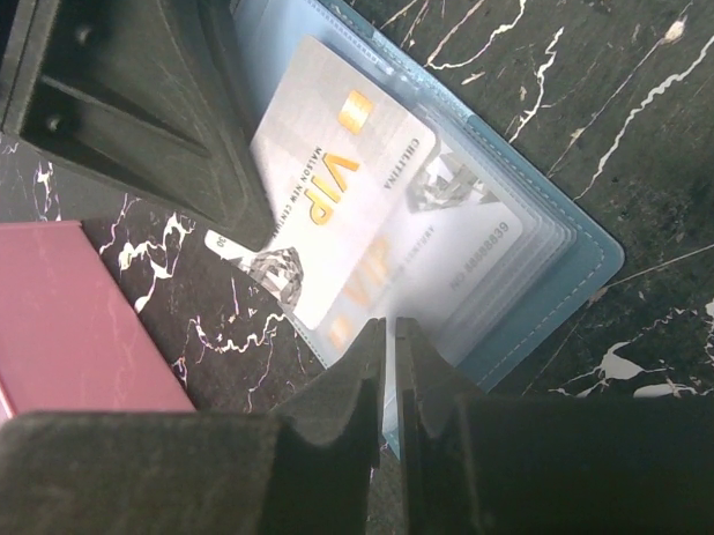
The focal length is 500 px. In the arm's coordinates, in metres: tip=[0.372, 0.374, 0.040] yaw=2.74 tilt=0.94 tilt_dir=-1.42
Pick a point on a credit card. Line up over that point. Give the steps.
Credit card: pixel (343, 147)
Going straight down, the gripper lands at: (413, 308)
Gap right in the image ≈ -0.013 m
Gap up in the image ≈ 0.052 m
Image right, in the arm's axes = (cos(yaw), sin(yaw)) = (cos(2.74), sin(2.74)) = (-0.920, 0.391)
Image up, in the arm's axes = (-sin(yaw), cos(yaw)) = (-0.391, -0.920)
Move = gap right × image right + gap up × image up = -0.013 × (-0.920, 0.391) + 0.052 × (-0.391, -0.920) = (-0.008, -0.053) m
Target = tip + move = (0.372, 0.374) + (-0.008, -0.053) = (0.364, 0.321) m
Length of the move = √((-0.008)² + (-0.053)²) = 0.054 m
Lined up already (within 0.02 m)? 0.054 ≥ 0.02, so no
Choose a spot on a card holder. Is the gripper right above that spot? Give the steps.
Card holder: pixel (560, 260)
Going straight down, the gripper lands at: (413, 308)
Gap right in the image ≈ 0.050 m
Gap up in the image ≈ 0.019 m
Image right, in the arm's axes = (cos(yaw), sin(yaw)) = (cos(2.74), sin(2.74)) = (-0.920, 0.391)
Image up, in the arm's axes = (-sin(yaw), cos(yaw)) = (-0.391, -0.920)
Move = gap right × image right + gap up × image up = 0.050 × (-0.920, 0.391) + 0.019 × (-0.391, -0.920) = (-0.053, 0.002) m
Target = tip + move = (0.372, 0.374) + (-0.053, 0.002) = (0.319, 0.376) m
Length of the move = √((-0.053)² + 0.002²) = 0.053 m
Lined up (within 0.02 m)? 0.053 ≥ 0.02, so no
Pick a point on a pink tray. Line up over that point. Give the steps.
Pink tray: pixel (16, 298)
Going straight down, the gripper lands at: (413, 308)
Gap right in the image ≈ -0.205 m
Gap up in the image ≈ -0.010 m
Image right, in the arm's axes = (cos(yaw), sin(yaw)) = (cos(2.74), sin(2.74)) = (-0.920, 0.391)
Image up, in the arm's axes = (-sin(yaw), cos(yaw)) = (-0.391, -0.920)
Move = gap right × image right + gap up × image up = -0.205 × (-0.920, 0.391) + (-0.010) × (-0.391, -0.920) = (0.193, -0.071) m
Target = tip + move = (0.372, 0.374) + (0.193, -0.071) = (0.565, 0.303) m
Length of the move = √(0.193² + (-0.071)²) = 0.206 m
Lined up already (within 0.02 m)? 0.206 ≥ 0.02, so no
